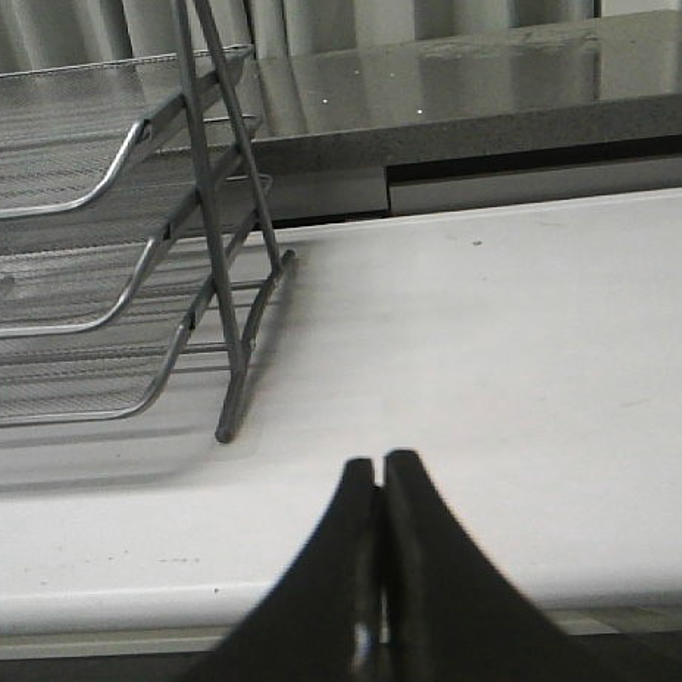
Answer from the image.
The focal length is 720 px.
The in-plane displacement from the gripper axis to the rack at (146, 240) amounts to 0.133 meters to the left and 0.034 meters down.
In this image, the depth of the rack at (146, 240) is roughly 0.407 meters.
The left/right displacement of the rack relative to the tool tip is 0.133 meters to the left.
